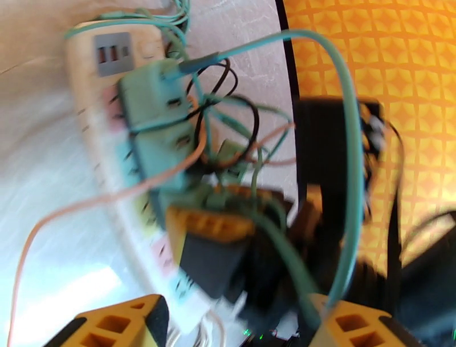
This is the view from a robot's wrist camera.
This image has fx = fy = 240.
Q1. With depth held fixed, what translation aligns the gripper with the long white power strip? Round it.
A1. left: 0.09 metres; up: 0.11 metres

